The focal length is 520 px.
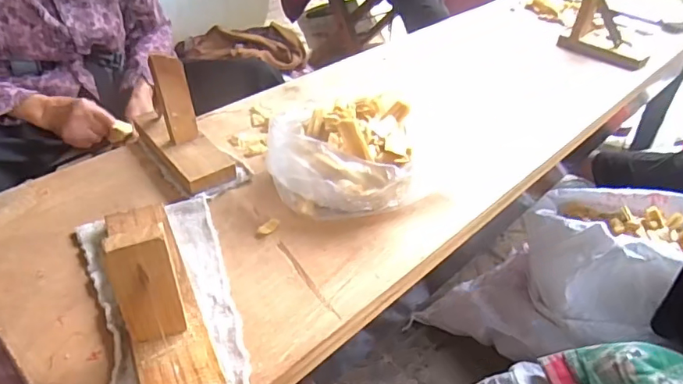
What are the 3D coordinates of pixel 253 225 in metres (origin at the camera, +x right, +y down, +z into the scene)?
(-0.096, 0.036, 0.569)

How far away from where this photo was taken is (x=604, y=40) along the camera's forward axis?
40.73 inches

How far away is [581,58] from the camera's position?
97.9 cm

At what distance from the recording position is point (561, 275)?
90.4 cm

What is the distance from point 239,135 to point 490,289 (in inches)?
24.45

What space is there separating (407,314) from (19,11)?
2.828 feet

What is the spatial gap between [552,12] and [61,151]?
1.041 meters

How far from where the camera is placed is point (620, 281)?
86.3cm

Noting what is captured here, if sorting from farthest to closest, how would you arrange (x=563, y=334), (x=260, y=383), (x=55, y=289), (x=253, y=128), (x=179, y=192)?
1. (x=563, y=334)
2. (x=253, y=128)
3. (x=179, y=192)
4. (x=55, y=289)
5. (x=260, y=383)

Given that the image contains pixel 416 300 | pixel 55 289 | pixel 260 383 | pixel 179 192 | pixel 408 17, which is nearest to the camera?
pixel 260 383

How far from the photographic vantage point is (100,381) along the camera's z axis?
0.407 m

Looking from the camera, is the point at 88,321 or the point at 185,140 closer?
the point at 88,321

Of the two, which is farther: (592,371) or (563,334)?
(563,334)

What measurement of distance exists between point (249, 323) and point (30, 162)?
0.581 m

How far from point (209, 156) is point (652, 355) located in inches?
24.63

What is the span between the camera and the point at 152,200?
587mm

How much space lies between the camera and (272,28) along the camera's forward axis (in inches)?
53.98

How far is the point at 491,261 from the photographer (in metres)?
1.251

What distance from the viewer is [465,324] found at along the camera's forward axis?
1.012 m

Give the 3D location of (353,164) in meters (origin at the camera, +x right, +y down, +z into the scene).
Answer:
(0.013, -0.029, 0.560)

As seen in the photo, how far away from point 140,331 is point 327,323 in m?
0.157

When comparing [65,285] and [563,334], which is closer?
[65,285]

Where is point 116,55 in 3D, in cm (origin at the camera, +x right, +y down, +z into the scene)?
(-41.4, -25.2, 95.8)
